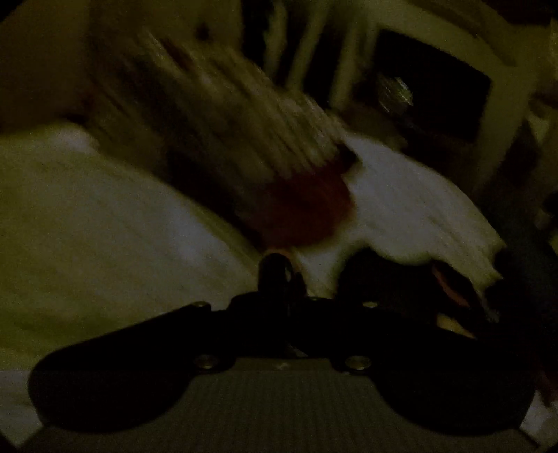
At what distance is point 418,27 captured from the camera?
1.456 metres

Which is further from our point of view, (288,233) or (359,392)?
(288,233)

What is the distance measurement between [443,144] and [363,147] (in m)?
1.443

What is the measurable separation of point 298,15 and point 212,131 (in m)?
2.035

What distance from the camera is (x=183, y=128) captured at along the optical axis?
0.933ft

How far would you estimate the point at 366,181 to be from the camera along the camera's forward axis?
2.647 ft

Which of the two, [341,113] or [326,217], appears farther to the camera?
[341,113]

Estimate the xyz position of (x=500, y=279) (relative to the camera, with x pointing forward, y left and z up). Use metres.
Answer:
(0.445, -0.528, -0.129)

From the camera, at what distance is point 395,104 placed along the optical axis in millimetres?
1761

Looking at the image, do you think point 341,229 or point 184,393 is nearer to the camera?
point 184,393

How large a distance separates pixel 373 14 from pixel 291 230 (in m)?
2.138

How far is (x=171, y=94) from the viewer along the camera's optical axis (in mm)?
252

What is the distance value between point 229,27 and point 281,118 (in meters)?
1.947

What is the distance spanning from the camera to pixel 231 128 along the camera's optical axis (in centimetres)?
30.7

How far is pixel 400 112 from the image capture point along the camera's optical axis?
5.881 feet

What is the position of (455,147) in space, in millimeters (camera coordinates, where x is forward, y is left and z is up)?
(1852, -1559, 716)

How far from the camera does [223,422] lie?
0.040 meters
